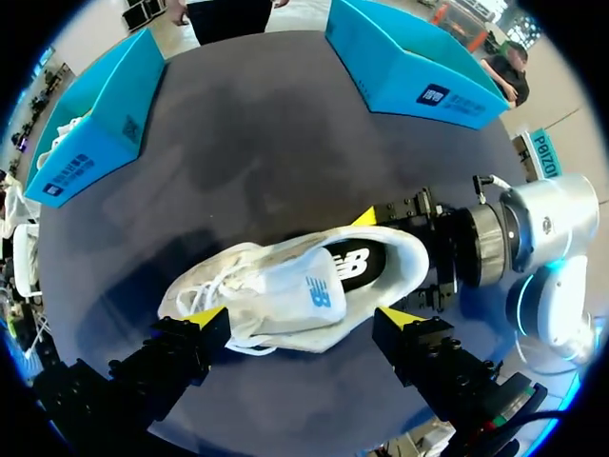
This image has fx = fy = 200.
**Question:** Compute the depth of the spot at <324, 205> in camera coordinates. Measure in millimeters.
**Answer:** 259mm.

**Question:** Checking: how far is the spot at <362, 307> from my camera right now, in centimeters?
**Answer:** 17.4cm.

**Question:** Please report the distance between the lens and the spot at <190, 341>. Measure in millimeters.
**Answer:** 62mm.

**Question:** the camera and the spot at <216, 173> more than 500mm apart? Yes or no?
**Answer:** No.

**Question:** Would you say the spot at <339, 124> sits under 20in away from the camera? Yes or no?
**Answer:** Yes.

